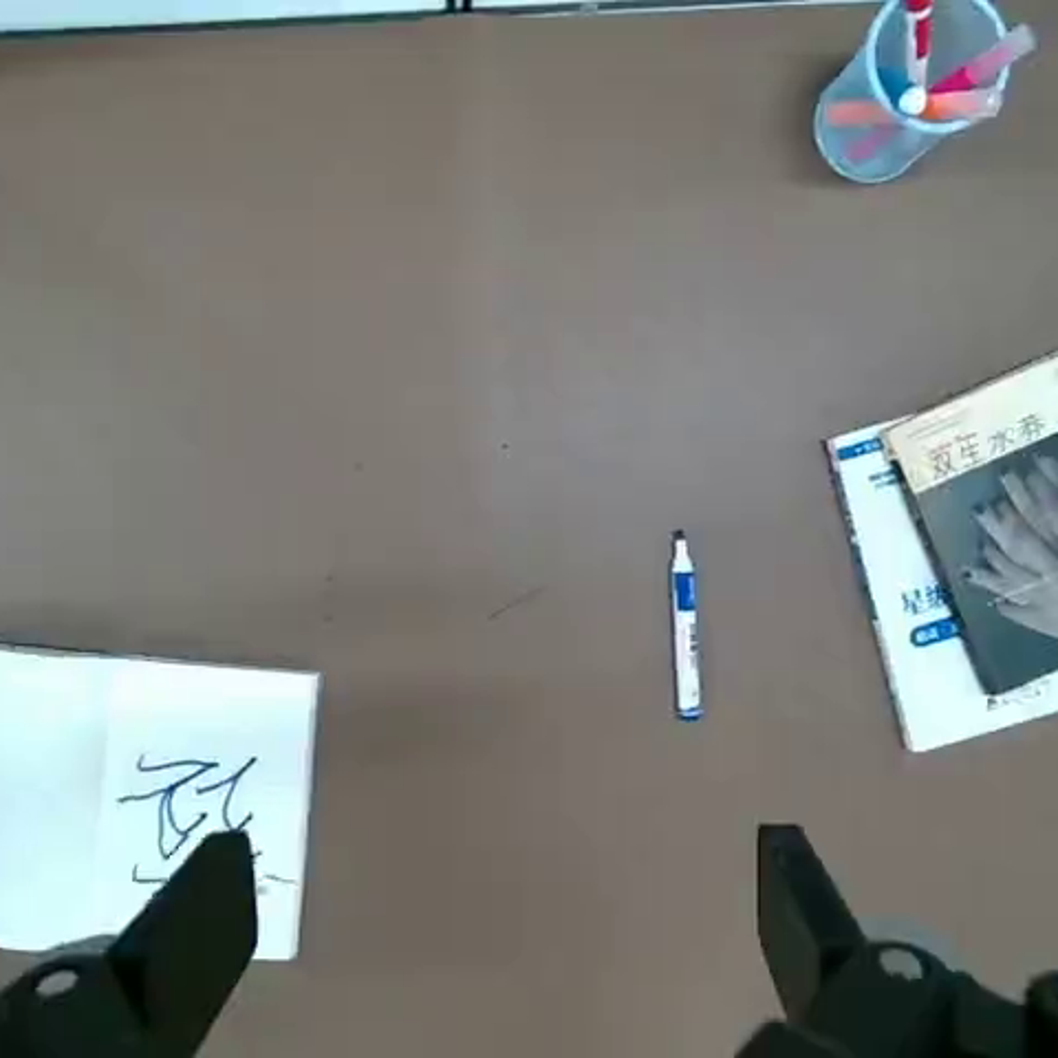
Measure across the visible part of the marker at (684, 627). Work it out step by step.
Physical size ≈ 13.5 cm
Edge pixels: (679, 532), (689, 719)
Size in pixels = √((689 - 679)² + (719 - 532)²) = 187 px
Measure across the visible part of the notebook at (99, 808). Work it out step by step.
Physical size ≈ 19.9 cm
Edge pixels: (90, 932), (112, 658)
Size in pixels = √((112 - 90)² + (932 - 658)²) = 275 px
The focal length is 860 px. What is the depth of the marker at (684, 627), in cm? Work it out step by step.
Distance from the camera = focal length · physical size / size in pixels = 860 · 13.5 / 187 = 62.1 cm
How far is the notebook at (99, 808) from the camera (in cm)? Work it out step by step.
Distance from the camera = focal length · physical size / size in pixels = 860 · 19.9 / 275 = 62.2 cm
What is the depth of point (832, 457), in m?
0.611
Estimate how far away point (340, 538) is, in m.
0.610
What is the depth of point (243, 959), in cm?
13.3
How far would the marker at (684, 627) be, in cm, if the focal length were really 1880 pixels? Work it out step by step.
Distance from the camera = focal length · physical size / size in pixels = 1880 · 13.5 / 187 = 135.7 cm
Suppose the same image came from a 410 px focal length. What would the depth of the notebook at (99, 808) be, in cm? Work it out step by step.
Distance from the camera = focal length · physical size / size in pixels = 410 · 19.9 / 275 = 29.7 cm
